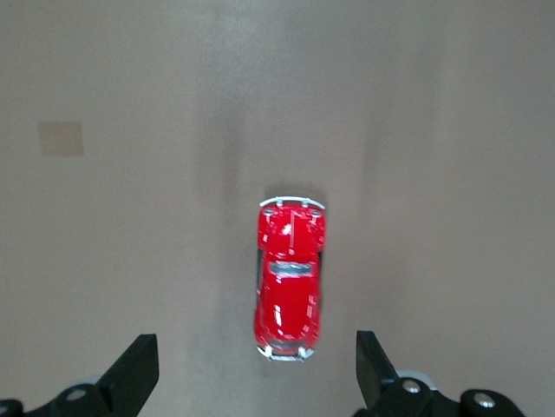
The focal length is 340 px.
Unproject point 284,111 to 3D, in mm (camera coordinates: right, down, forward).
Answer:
(3, -68, 226)

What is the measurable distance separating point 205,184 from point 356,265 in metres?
0.121

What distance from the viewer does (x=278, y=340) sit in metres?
0.221

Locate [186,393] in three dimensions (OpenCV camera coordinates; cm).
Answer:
(-7.1, 13.9, 25.5)

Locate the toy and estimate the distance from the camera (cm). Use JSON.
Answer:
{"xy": [290, 278], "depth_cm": 21.2}

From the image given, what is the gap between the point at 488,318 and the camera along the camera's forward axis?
0.248m

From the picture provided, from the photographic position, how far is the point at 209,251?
0.786 feet

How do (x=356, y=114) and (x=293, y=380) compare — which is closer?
(x=356, y=114)

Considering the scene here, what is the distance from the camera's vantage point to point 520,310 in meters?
0.247

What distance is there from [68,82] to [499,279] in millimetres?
331

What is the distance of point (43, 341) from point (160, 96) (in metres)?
0.199

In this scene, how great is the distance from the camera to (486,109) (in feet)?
0.746

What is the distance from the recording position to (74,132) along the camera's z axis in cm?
22.7

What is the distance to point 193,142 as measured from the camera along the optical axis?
22.9 cm

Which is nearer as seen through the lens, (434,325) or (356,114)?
(356,114)

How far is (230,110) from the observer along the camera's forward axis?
22.6cm

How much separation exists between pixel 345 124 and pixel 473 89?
0.090 meters

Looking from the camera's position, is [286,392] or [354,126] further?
[286,392]
